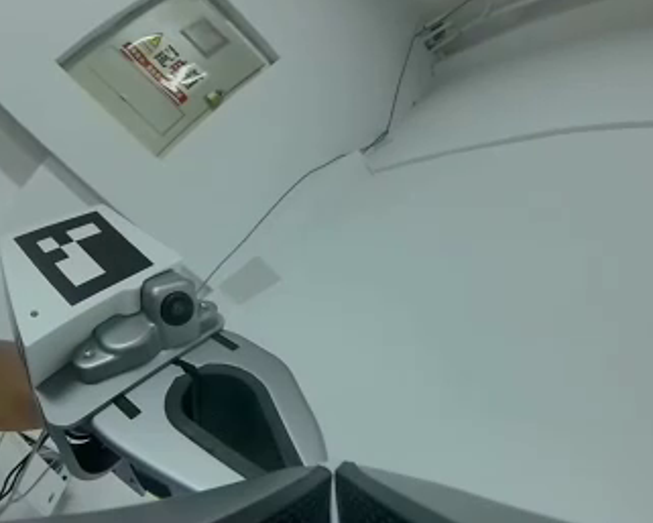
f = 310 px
What's the depth to point (143, 328)? No need to be exact. Spell it out. -> One hundred thirty-eight millimetres
Let me know the depth of point (257, 336). No need to be exact. Spell it out. -> Seven hundred forty-nine millimetres
i need the depth for point (399, 163)
No need to be exact. Spell it out. -> Nine hundred thirty-two millimetres
